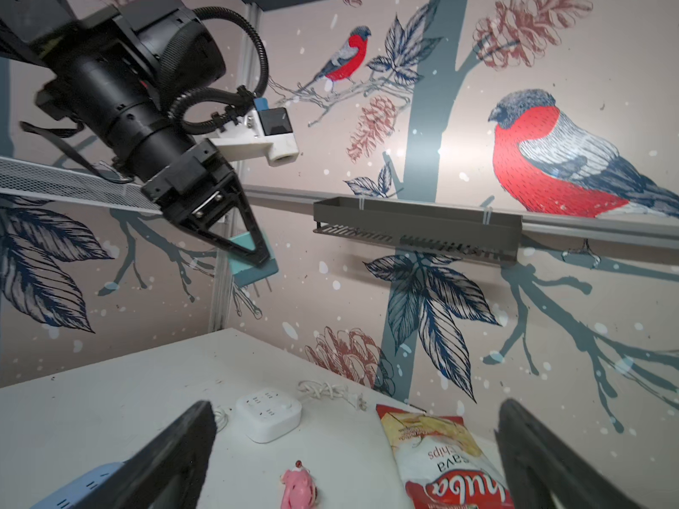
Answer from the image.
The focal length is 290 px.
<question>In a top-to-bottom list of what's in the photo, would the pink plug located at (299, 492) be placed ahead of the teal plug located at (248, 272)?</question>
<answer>No.</answer>
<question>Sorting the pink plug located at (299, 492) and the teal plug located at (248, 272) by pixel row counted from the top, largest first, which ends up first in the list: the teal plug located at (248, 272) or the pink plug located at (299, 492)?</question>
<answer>The pink plug.</answer>
